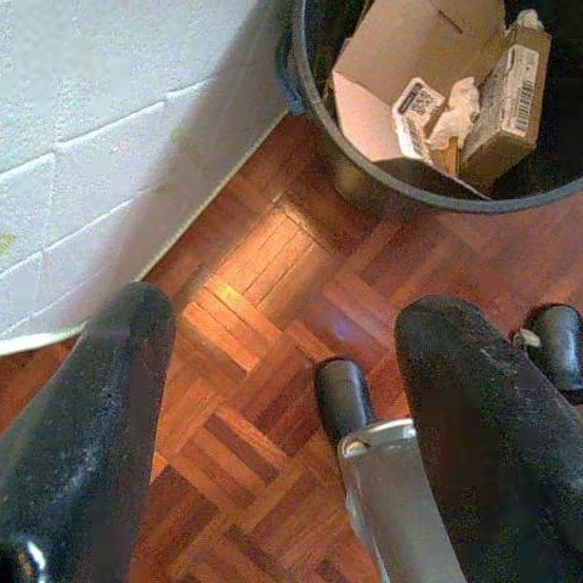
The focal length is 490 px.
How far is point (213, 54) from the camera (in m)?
0.421
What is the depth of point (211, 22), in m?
0.383
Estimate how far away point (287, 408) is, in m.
0.686
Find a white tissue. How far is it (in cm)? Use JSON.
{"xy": [456, 122], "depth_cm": 51.3}
